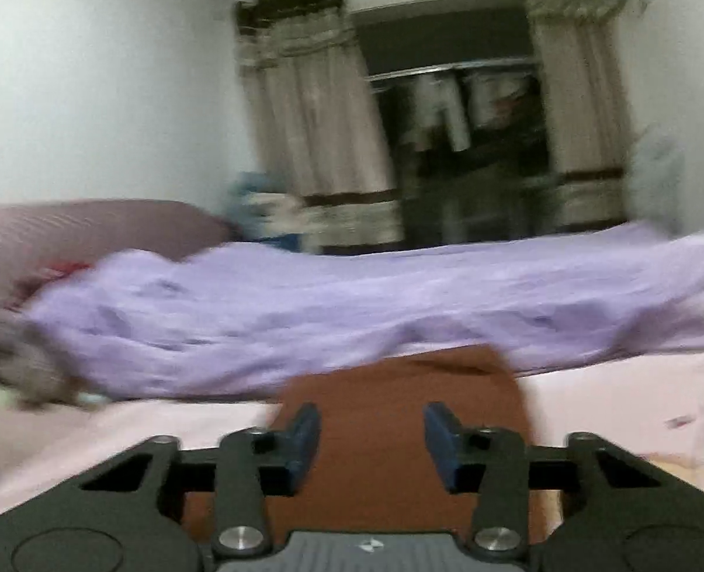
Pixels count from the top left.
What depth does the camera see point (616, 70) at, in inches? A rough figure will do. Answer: 84 in
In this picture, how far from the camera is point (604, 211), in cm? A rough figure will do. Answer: 229 cm
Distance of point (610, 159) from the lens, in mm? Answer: 2243 mm
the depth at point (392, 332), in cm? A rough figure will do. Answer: 68 cm
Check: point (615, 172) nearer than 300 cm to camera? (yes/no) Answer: yes
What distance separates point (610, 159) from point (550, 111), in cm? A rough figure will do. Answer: 47 cm
